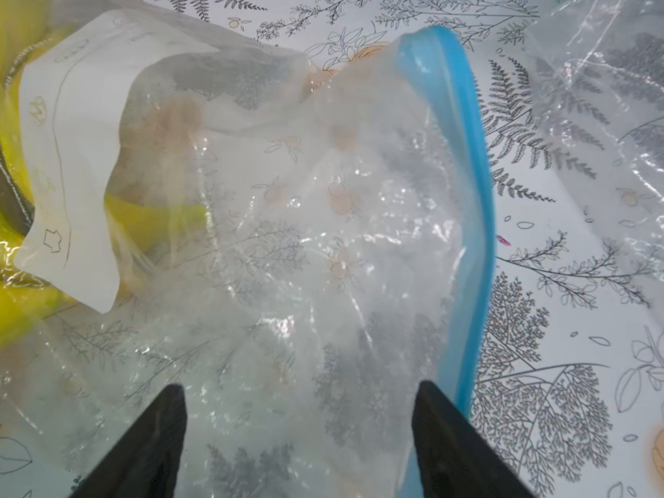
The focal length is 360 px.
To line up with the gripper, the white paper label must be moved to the right in this image.
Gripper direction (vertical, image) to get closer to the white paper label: up.
